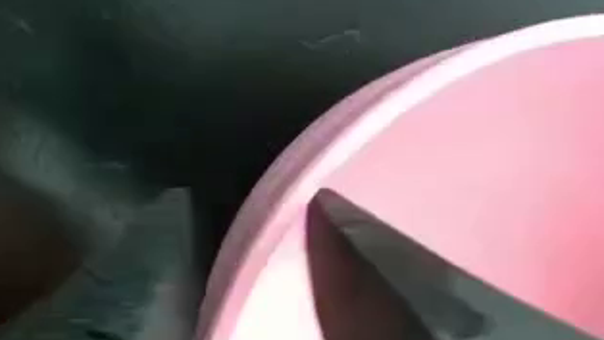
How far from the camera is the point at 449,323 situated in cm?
6.7

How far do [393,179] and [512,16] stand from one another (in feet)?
0.256

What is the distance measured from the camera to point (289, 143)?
174mm

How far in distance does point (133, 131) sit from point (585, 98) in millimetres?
104

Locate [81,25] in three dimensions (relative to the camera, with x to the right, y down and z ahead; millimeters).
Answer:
(-56, -37, 151)

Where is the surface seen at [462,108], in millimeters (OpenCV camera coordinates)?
(32, -13, 133)

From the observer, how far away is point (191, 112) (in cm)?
16.5

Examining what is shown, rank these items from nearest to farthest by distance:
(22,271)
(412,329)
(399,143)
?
(412,329) → (399,143) → (22,271)

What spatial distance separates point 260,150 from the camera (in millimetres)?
173

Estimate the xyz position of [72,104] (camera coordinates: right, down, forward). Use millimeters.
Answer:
(-59, -17, 154)

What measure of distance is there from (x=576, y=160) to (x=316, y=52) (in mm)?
68

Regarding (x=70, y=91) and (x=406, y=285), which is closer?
(x=406, y=285)

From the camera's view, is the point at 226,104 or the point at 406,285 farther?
the point at 226,104

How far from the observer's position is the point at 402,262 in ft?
0.263

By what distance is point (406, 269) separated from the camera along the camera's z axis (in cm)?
7.8

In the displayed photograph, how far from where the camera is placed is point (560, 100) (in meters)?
0.132

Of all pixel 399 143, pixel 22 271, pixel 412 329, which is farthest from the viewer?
pixel 22 271

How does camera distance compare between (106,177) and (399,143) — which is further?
(106,177)

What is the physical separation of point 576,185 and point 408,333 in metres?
0.093

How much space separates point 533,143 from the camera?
0.464 feet

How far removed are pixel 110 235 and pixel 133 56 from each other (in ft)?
0.159

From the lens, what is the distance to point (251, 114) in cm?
17.0
